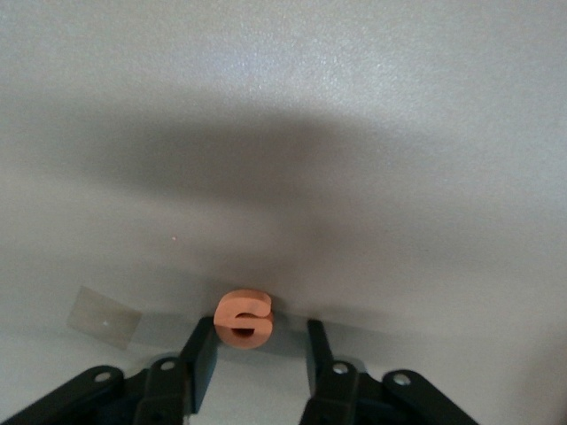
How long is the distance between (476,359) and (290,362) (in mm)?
86

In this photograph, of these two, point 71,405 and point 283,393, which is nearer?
point 71,405

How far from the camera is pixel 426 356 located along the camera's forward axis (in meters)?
0.157

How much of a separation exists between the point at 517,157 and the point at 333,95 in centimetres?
7.6

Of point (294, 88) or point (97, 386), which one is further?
point (294, 88)

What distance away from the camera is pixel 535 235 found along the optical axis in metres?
0.141

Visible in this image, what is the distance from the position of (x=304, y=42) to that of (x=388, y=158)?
0.053m

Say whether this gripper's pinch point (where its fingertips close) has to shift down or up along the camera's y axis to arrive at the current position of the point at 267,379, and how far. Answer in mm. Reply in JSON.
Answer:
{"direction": "down", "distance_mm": 19}

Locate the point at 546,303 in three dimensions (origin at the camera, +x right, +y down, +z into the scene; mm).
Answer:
(114, 39, 149)

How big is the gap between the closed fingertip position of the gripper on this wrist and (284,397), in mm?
31

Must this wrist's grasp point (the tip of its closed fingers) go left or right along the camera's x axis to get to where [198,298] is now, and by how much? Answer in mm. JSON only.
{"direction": "left", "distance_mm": 28}

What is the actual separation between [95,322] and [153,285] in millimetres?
35

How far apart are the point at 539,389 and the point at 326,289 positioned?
0.376 feet

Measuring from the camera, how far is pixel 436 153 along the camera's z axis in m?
0.133

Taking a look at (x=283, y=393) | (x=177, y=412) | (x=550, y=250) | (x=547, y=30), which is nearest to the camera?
(x=177, y=412)

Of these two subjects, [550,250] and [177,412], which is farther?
[550,250]

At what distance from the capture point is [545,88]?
12.5 centimetres

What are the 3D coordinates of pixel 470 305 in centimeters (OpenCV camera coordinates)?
(8.2, 4.1, 15.0)

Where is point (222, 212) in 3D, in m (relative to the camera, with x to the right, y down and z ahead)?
(-0.026, 0.000, 0.141)

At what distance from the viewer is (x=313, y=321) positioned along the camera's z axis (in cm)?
15.1

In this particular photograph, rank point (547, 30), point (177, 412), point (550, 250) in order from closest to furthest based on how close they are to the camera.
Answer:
point (177, 412) → point (547, 30) → point (550, 250)

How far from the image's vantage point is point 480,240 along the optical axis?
0.142m

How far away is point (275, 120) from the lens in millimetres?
130

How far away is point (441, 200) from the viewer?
0.137 m

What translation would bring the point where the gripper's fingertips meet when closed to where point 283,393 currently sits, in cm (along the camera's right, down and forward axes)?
(1.0, 2.7, 0.1)

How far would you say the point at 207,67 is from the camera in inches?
4.95

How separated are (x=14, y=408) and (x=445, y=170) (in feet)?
0.758
